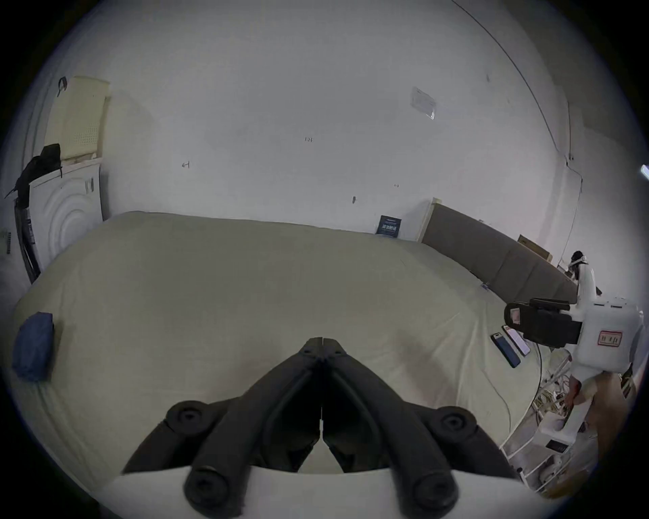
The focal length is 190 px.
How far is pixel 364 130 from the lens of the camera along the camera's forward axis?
91.0 centimetres

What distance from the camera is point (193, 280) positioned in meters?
0.423

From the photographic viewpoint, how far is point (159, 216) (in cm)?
74.6

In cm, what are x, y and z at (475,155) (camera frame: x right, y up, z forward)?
(129.5, 90.3, 114.2)

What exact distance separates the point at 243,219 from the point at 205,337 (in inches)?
29.63

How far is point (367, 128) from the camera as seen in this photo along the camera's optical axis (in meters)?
0.908

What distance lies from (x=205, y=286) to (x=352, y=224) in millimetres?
941

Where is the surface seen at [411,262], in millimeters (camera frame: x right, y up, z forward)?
(416, -10, 858)

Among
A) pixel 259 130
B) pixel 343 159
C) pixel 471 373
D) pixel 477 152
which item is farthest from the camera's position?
pixel 477 152

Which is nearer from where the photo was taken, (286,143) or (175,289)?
(175,289)

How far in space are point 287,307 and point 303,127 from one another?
2.927ft

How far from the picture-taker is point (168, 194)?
78.5 cm

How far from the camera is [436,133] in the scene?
994mm

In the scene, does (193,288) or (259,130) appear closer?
(193,288)

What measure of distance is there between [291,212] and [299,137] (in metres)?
0.414

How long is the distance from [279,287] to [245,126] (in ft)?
2.734

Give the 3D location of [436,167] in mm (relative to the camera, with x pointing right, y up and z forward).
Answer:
(801, 669, 1125)

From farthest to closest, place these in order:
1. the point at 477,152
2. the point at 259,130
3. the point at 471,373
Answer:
1. the point at 477,152
2. the point at 259,130
3. the point at 471,373

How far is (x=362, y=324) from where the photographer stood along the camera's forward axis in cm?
43.6

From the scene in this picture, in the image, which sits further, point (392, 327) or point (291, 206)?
point (291, 206)

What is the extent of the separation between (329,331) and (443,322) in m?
0.370

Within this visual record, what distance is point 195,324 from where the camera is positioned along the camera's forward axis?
1.027ft

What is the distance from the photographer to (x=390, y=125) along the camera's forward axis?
0.920 metres
